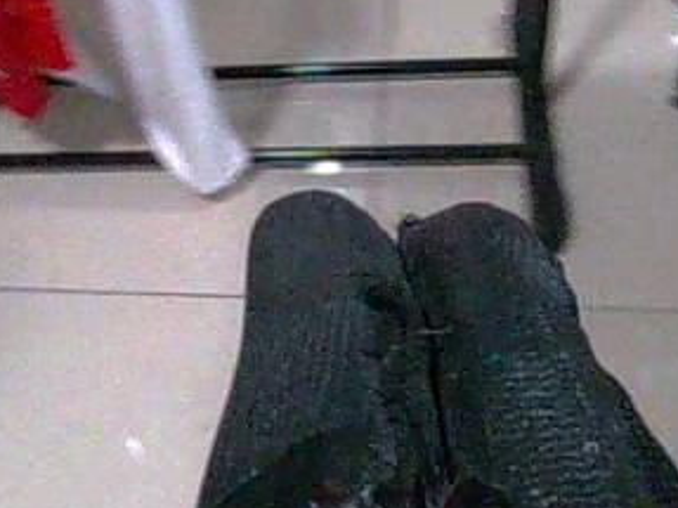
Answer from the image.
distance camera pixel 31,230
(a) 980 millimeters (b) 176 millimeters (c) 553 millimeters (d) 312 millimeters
(a) 980 millimeters
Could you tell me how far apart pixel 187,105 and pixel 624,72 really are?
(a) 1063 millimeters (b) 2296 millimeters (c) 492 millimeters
(c) 492 millimeters
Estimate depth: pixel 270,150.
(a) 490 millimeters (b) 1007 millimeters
(b) 1007 millimeters
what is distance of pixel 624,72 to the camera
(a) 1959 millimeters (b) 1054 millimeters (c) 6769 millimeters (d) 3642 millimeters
(b) 1054 millimeters
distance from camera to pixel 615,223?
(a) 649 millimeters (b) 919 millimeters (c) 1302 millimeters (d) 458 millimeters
(b) 919 millimeters
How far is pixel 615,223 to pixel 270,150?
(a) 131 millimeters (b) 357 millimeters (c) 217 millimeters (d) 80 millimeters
(b) 357 millimeters
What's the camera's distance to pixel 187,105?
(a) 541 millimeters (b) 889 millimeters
(b) 889 millimeters
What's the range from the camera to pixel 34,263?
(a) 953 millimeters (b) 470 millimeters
(a) 953 millimeters
